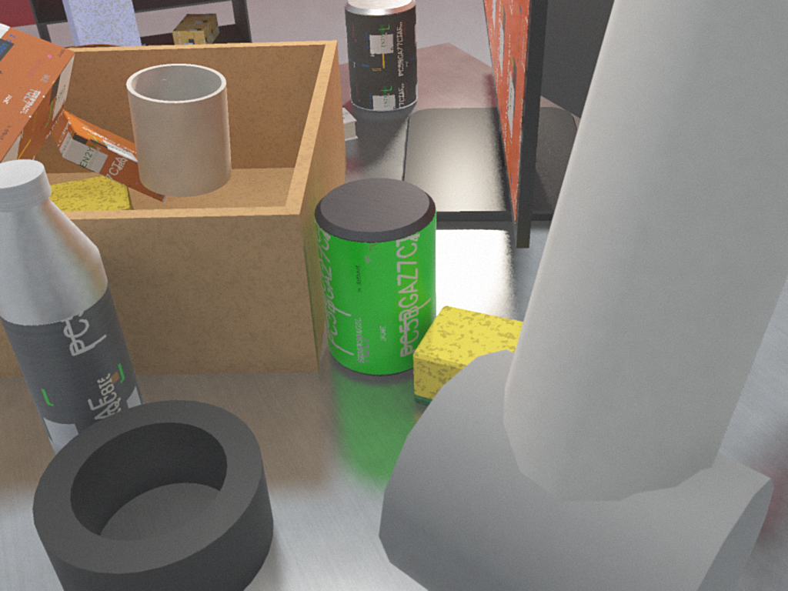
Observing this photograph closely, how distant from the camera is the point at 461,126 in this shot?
81.3 centimetres

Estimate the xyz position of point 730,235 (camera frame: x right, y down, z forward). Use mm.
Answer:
(80, -14, 193)

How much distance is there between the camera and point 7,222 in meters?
0.392

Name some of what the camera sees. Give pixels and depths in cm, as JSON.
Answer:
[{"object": "mug", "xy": [181, 129], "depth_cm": 58.9}]

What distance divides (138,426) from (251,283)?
110 millimetres

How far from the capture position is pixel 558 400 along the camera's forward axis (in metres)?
0.220

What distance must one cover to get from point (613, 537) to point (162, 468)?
0.996 ft

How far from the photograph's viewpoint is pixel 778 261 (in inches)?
7.91

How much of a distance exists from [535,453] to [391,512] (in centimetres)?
5.3

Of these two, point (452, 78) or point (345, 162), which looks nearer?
point (345, 162)

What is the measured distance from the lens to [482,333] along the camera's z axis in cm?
49.5

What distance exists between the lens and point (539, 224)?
26.54 inches

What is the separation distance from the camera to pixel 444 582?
244 millimetres

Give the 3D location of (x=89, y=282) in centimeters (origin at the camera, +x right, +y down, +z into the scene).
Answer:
(-15.7, -0.7, 41.6)

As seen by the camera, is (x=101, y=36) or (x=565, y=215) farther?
(x=101, y=36)

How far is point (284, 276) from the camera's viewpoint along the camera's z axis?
488 mm

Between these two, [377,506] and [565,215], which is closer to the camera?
[565,215]

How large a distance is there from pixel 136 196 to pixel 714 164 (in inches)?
24.70
